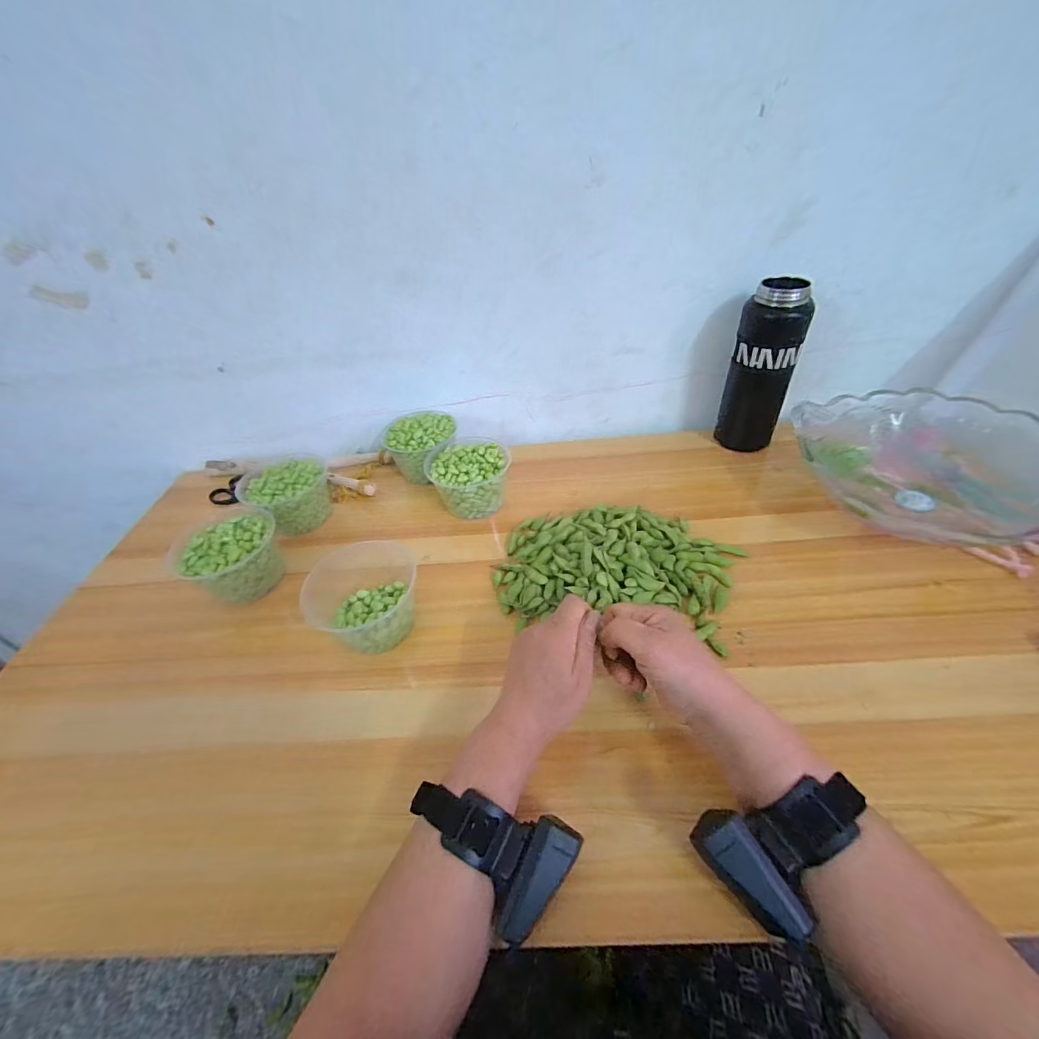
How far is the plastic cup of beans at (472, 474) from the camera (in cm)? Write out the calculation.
Edge pixels: (425, 467), (509, 467)
Actual size ≈ 11.5 cm
Size in the image = 509 - 425 = 84 px
Focal length ≈ 450 px
Distance from the camera = focal length * actual size / size in the image = 450 * 11.5 / 84 = 61.6 cm
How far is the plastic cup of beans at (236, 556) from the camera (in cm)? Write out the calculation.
Edge pixels: (174, 562), (284, 562)
Actual size ≈ 13.1 cm
Size in the image = 284 - 174 = 110 px
Distance from the camera = focal length * actual size / size in the image = 450 * 13.1 / 110 = 53.6 cm
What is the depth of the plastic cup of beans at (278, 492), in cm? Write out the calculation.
Edge pixels: (236, 495), (331, 495)
Actual size ≈ 12.9 cm
Size in the image = 331 - 236 = 95 px
Distance from the camera = focal length * actual size / size in the image = 450 * 12.9 / 95 = 61.1 cm
